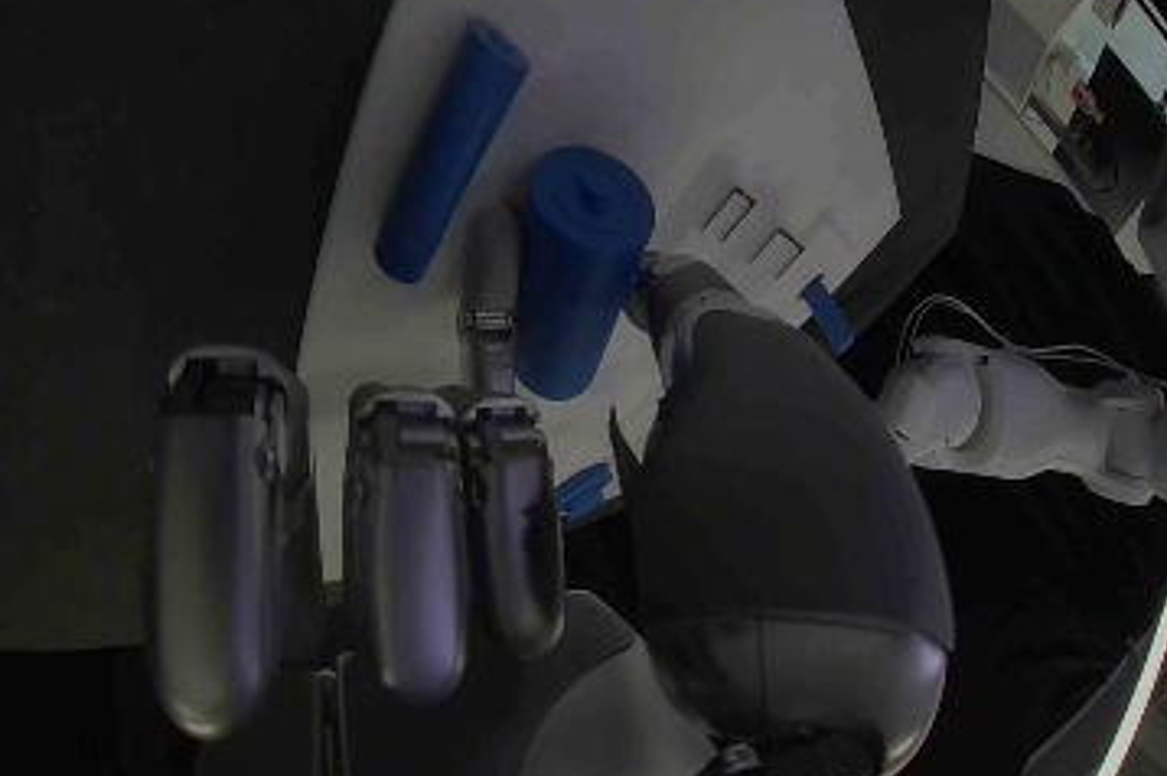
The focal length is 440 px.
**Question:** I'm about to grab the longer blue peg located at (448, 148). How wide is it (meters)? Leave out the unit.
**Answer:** 0.012

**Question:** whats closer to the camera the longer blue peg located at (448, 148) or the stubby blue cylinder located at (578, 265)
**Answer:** longer blue peg

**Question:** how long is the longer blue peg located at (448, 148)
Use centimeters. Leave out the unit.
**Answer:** 4.8

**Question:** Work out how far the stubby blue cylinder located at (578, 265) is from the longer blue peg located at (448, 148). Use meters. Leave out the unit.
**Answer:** 0.038

